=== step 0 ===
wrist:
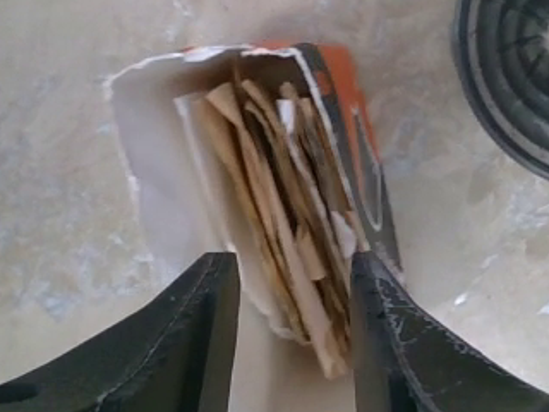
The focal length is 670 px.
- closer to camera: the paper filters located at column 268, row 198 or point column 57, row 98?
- Looking at the paper filters located at column 268, row 198 and point column 57, row 98, the camera sits closer to the paper filters located at column 268, row 198.
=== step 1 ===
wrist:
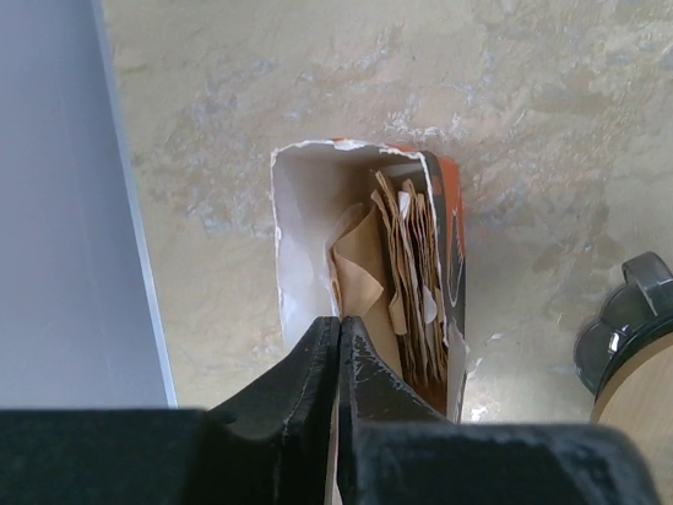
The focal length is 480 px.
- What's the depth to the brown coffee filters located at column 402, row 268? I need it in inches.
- The distance between the lens and the brown coffee filters located at column 402, row 268 is 7.3 in.
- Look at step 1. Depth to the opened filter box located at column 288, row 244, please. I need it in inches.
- From the lens, the opened filter box located at column 288, row 244 is about 7.1 in away.
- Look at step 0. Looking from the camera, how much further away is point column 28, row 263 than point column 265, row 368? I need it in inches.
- The depth offset of point column 28, row 263 relative to point column 265, row 368 is 5.2 in.
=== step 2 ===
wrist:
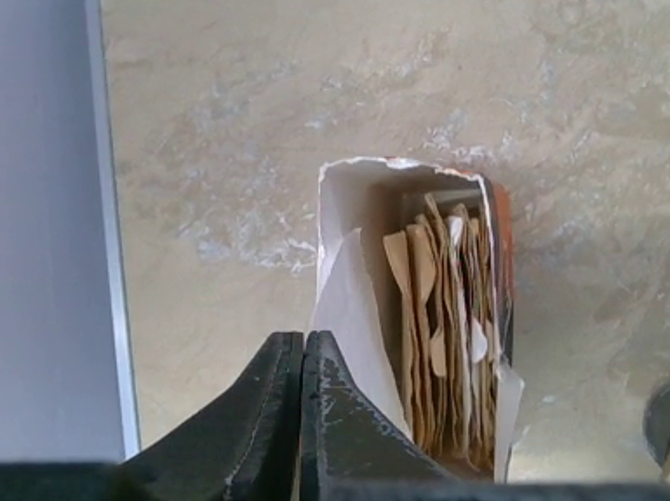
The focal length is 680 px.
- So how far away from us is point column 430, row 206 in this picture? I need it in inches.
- In camera coordinates, point column 430, row 206 has a depth of 9.4 in.
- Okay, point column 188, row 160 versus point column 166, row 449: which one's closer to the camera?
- Comparing how far point column 188, row 160 and point column 166, row 449 are from the camera, the nearer is point column 166, row 449.
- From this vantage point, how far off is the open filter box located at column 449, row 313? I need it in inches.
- The range from the camera to the open filter box located at column 449, row 313 is 9.5 in.
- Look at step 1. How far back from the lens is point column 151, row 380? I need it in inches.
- The depth at point column 151, row 380 is 15.5 in.
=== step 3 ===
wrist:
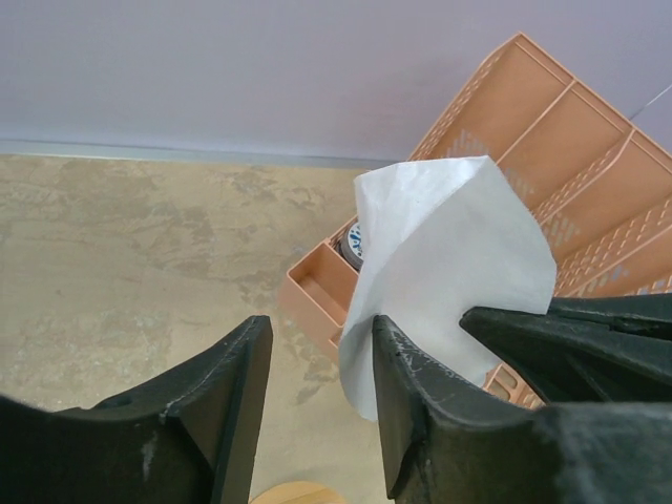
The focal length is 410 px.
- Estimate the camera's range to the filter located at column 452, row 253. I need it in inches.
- From the viewpoint of this photo, the filter located at column 452, row 253 is 5.5 in away.
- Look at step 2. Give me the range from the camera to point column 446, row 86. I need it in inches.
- Point column 446, row 86 lies at roughly 13.8 in from the camera.
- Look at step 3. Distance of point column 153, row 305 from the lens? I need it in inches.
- Seen from the camera, point column 153, row 305 lies at a depth of 18.4 in.
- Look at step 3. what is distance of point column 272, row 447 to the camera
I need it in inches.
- Looking through the camera, point column 272, row 447 is about 17.2 in away.
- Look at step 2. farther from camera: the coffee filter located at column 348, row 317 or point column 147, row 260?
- Between point column 147, row 260 and the coffee filter located at column 348, row 317, the one that lies farther from the camera is point column 147, row 260.
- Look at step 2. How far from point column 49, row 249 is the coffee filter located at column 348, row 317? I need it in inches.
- As the crow flies, the coffee filter located at column 348, row 317 to point column 49, row 249 is 10.9 in.
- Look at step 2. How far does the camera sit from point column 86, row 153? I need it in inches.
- From where the picture was taken, point column 86, row 153 is about 17.5 in away.
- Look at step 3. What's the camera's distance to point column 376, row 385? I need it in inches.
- Seen from the camera, point column 376, row 385 lies at a depth of 5.8 in.
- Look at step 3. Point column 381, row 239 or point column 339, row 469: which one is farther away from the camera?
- Between point column 381, row 239 and point column 339, row 469, the greater distance from the camera belongs to point column 339, row 469.
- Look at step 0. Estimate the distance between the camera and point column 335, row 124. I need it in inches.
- The camera sees point column 335, row 124 at a depth of 7.6 in.
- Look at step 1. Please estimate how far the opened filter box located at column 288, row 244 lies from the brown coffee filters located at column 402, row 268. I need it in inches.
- The distance from the opened filter box located at column 288, row 244 to the brown coffee filters located at column 402, row 268 is 1.8 in.
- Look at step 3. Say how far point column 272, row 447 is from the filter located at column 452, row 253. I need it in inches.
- Taking depth into account, point column 272, row 447 and the filter located at column 452, row 253 are 15.0 in apart.
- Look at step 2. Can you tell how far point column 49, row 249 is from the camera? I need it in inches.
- The range from the camera to point column 49, row 249 is 16.1 in.
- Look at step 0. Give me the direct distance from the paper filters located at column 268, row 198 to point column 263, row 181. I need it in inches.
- The paper filters located at column 268, row 198 and point column 263, row 181 sit about 0.2 in from each other.
